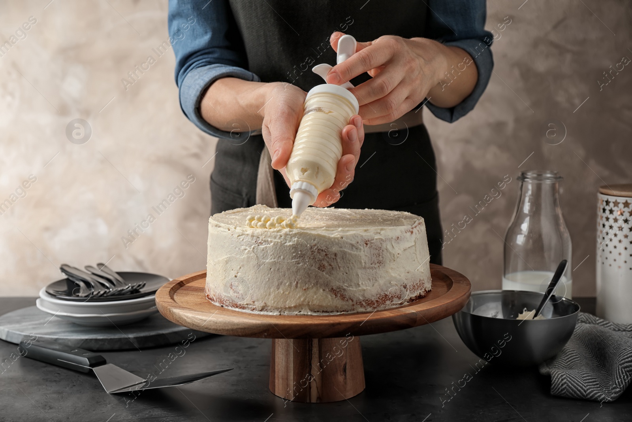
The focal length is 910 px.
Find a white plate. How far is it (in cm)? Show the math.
Position in the image: (98, 317)
Edge pixels: (38, 308), (157, 312)
Apparent size = sqrt((157 - 38)^2 + (312 - 308)^2) = 119 px
True size ≈ 14.6 cm
Distance from the camera = focal length * true size / apparent size = 910 * 14.6 / 119 = 111.6 cm
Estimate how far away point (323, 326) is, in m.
0.88
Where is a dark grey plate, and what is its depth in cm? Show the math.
Position in the image: (126, 276)
Edge pixels: (47, 292), (168, 280)
Apparent size = sqrt((168 - 47)^2 + (292 - 280)^2) = 122 px
True size ≈ 16.0 cm
Distance from the camera = focal length * true size / apparent size = 910 * 16.0 / 122 = 119.3 cm
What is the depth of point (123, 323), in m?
1.14
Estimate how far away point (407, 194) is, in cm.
130.7
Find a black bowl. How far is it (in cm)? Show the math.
Position in the image: (511, 332)
Edge pixels: (454, 326), (574, 327)
Apparent size = sqrt((574 - 454)^2 + (327 - 326)^2) = 120 px
True size ≈ 13.2 cm
Distance from the camera = focal length * true size / apparent size = 910 * 13.2 / 120 = 100.1 cm
